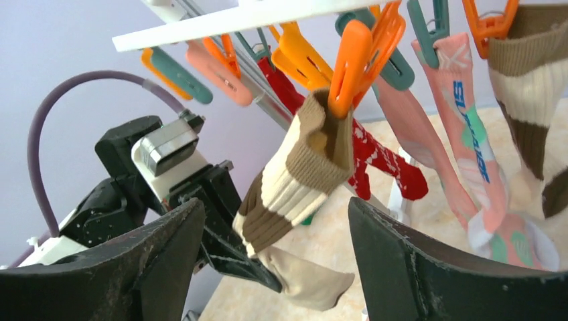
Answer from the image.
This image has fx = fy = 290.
If the image is cropped to the columns between its left edge and the pink sock near (463, 128)'s center, is the orange peg near (362, 54)'s center inside the crop?

Yes

If the pink sock near (463, 128) were in the middle of the frame, which direction, right or left, would the camera turn to put the orange peg near (362, 54) there instead?

Left

Would the lens need a longer focus distance for the red patterned sock near (378, 157) than for the orange peg near (362, 54)?

Yes

Is the claim 'the pink sock near (463, 128) is nearer the camera than the orange peg near (362, 54)' false?

Yes

